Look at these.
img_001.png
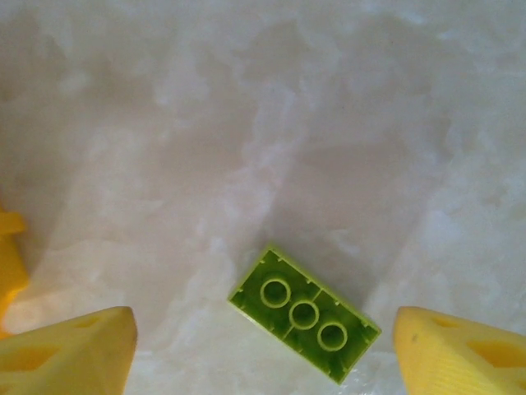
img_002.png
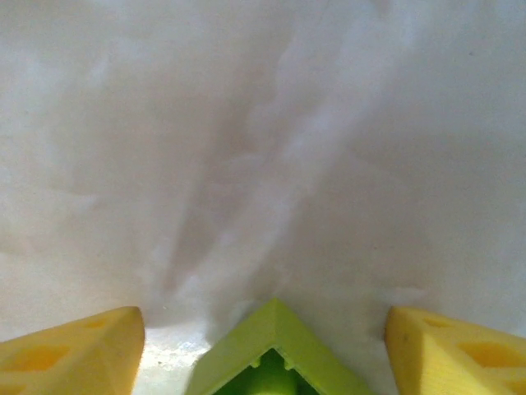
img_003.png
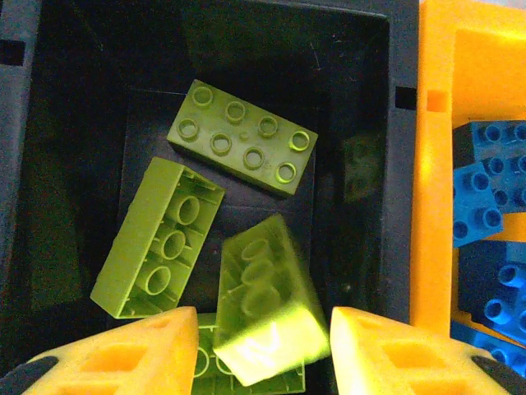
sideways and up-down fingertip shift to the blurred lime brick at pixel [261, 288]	Left 0.001 metres / up 0.001 metres
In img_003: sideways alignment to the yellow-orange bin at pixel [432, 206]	Right 0.049 metres
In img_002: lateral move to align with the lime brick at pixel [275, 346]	Right 0.002 metres
